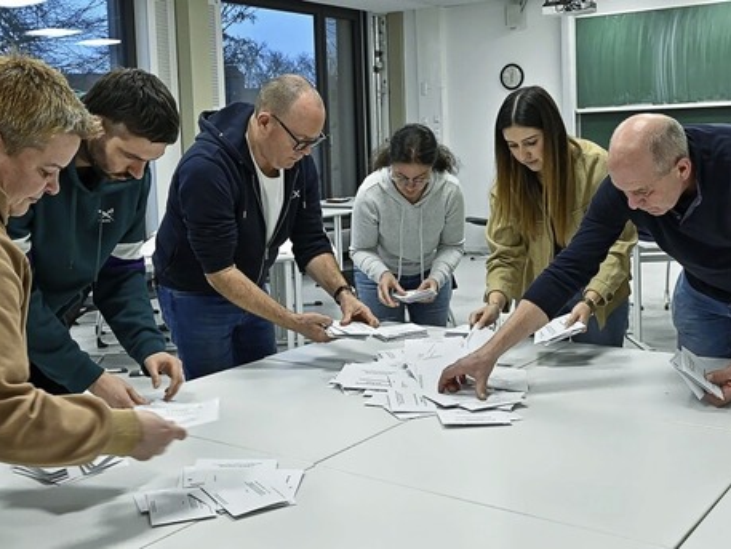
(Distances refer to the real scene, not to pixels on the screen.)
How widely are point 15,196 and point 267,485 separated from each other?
62 centimetres

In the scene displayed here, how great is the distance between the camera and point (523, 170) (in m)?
2.60

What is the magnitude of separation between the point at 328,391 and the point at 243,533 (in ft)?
2.63

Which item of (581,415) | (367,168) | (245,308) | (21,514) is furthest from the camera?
(367,168)

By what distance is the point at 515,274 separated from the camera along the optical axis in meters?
2.69

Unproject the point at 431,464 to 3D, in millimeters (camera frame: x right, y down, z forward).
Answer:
(117, 339, 1559)

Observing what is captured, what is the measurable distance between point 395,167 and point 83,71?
3.73m

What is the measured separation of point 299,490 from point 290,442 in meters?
0.26

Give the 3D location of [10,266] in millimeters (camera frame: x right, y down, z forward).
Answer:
(-431, -10, 1042)

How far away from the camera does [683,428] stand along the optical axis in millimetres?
1732

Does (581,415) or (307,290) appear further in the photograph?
(307,290)

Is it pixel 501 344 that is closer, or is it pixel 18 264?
pixel 18 264

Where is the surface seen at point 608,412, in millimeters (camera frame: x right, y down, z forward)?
(509, 288, 1850)

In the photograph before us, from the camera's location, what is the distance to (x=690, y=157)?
2035 mm

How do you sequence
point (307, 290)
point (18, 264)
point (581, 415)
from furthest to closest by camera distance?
point (307, 290) > point (581, 415) > point (18, 264)

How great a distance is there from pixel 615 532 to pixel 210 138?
1.54 m

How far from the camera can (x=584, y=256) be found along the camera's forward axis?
2.22 m

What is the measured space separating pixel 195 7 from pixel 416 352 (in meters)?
4.79

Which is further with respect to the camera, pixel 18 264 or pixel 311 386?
pixel 311 386

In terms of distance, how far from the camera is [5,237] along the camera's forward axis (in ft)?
3.44

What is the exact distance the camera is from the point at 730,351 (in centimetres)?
236

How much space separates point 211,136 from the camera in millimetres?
2368

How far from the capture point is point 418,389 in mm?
2018
